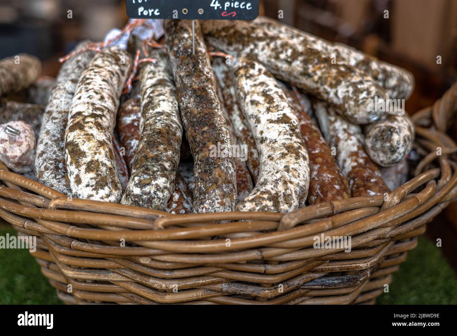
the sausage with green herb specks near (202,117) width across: 3.6 cm
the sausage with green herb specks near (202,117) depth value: 54.2 cm
